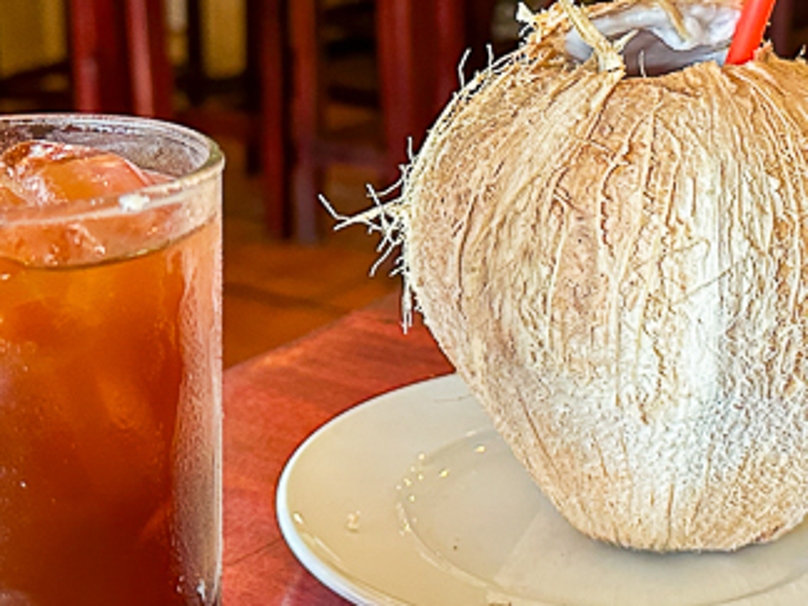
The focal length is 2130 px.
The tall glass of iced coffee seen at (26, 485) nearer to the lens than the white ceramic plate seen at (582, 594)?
Yes.
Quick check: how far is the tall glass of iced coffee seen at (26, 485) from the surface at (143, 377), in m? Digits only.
0.029
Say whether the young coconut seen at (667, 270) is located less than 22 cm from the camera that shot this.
No.
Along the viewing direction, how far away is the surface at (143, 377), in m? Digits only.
0.403
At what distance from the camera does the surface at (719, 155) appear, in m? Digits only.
0.456
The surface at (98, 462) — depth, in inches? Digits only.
15.7
